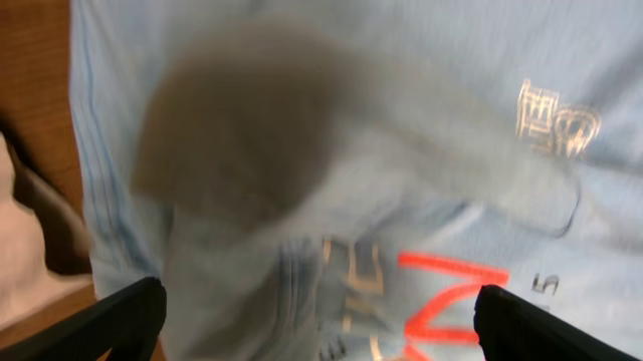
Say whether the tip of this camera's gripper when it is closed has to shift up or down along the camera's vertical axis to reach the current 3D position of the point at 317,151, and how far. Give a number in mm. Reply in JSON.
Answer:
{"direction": "up", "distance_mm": 48}

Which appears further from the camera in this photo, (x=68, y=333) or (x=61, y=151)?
(x=61, y=151)

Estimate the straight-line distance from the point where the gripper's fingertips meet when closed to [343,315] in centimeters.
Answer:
10.1

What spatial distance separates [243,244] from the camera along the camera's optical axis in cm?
17.2

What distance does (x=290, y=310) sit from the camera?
0.597 feet

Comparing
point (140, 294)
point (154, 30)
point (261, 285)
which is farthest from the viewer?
point (261, 285)

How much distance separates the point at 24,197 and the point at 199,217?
0.077 m

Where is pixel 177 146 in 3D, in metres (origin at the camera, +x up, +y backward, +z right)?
(0.017, -0.156, -0.070)

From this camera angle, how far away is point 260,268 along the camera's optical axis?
0.175 meters

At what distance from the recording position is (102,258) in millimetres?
171

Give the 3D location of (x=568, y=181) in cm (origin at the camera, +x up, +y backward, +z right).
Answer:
(0.0, -16.4, 12.4)

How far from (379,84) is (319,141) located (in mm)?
38

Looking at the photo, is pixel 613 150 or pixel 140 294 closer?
pixel 140 294

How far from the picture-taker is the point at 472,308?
0.185m

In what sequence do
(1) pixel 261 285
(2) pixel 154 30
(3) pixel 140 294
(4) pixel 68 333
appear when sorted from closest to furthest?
1. (4) pixel 68 333
2. (3) pixel 140 294
3. (2) pixel 154 30
4. (1) pixel 261 285

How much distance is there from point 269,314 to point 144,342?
10.3 cm

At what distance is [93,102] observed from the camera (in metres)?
0.150

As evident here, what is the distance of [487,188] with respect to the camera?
0.164m

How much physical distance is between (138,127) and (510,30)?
17.6 cm

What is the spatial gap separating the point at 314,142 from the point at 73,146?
11.6 centimetres

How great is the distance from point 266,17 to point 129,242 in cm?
13.3

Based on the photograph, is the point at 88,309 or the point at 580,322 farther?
the point at 580,322

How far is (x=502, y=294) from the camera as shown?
8.4 cm

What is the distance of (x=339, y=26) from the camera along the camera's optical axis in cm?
14.2

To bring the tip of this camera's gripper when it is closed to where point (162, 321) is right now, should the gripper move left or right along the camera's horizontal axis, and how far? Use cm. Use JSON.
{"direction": "left", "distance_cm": 4.7}

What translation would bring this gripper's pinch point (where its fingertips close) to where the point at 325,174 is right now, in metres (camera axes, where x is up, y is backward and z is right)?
(0.037, -0.066, 0.002)

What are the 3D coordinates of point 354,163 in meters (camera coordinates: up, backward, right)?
(0.009, -0.160, 0.015)
